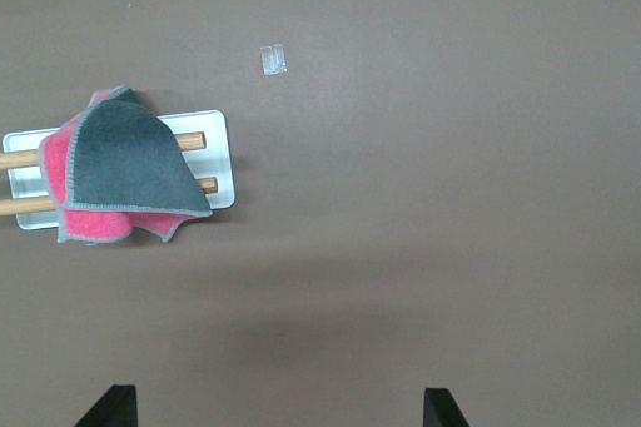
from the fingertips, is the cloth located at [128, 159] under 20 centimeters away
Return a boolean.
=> false
